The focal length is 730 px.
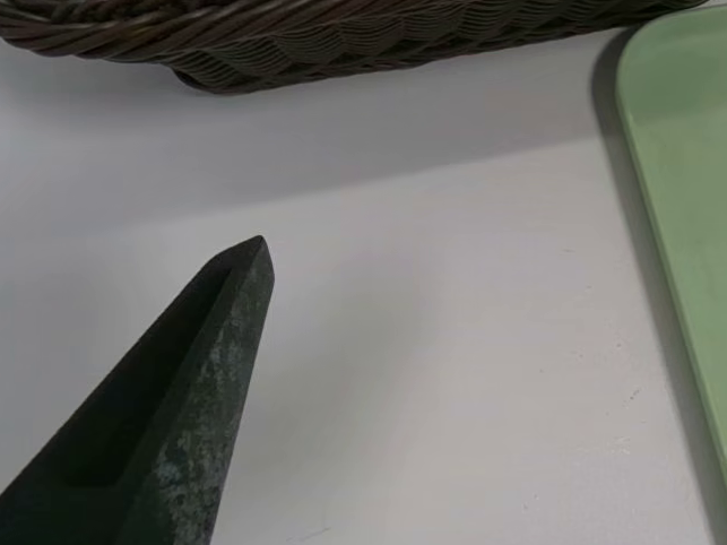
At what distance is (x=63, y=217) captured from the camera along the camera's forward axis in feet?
1.027

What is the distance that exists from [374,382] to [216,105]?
135mm

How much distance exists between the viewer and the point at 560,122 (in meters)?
0.298

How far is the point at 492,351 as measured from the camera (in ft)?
0.900

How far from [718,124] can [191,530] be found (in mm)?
273

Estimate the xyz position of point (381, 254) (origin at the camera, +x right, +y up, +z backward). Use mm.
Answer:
(8, 7, -291)

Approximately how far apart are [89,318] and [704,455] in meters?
0.239

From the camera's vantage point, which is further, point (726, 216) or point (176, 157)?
point (176, 157)

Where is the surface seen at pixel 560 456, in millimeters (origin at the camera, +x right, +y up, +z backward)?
(73, -68, -260)

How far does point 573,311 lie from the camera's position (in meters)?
0.274

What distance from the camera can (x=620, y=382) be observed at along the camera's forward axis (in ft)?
0.867

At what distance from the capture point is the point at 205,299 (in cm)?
11.1

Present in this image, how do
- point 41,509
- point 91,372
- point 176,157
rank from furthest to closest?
point 176,157 > point 91,372 > point 41,509

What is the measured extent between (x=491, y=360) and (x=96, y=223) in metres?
0.166

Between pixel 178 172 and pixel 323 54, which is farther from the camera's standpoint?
pixel 178 172

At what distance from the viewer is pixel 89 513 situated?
0.247 ft

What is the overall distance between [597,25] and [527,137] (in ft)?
0.190

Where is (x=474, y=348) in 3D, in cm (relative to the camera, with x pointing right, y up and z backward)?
(4.3, -2.9, -27.6)

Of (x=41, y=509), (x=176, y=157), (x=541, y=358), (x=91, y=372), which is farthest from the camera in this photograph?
(x=176, y=157)

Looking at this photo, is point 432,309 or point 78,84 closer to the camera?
point 432,309

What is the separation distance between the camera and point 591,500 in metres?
0.254

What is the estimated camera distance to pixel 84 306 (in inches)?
11.85

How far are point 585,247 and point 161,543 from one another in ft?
0.756
